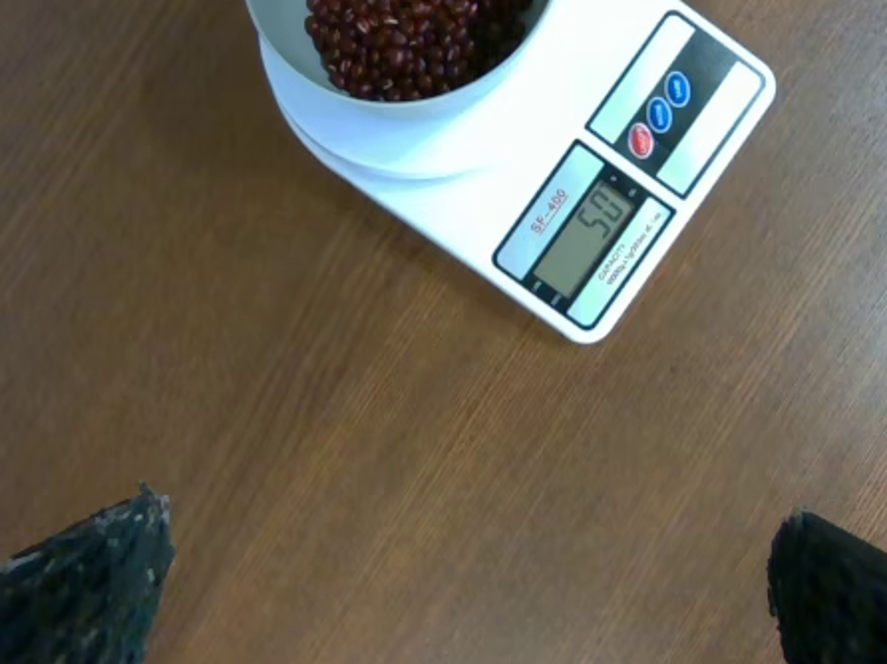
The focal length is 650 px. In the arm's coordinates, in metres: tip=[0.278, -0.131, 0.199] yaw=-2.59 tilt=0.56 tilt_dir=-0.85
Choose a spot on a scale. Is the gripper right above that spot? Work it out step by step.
Scale: pixel (551, 179)
Spot straight below the gripper: (524, 428)
Offset right in the image ≈ 0.013 m
Offset up in the image ≈ 0.112 m
Image right, in the arm's axes = (cos(yaw), sin(yaw)) = (cos(-2.59), sin(-2.59)) = (-0.852, -0.524)
Image up, in the arm's axes = (-sin(yaw), cos(yaw)) = (0.524, -0.852)
Move = offset right × image right + offset up × image up = 0.013 × (-0.852, -0.524) + 0.112 × (0.524, -0.852) = (0.048, -0.102) m
Goal = tip + move = (0.278, -0.131) + (0.048, -0.102) = (0.326, -0.233) m
Distance to move = √(0.048² + (-0.102)²) = 0.113 m
Lined up (within 0.02 m)? 0.113 ≥ 0.02, so no
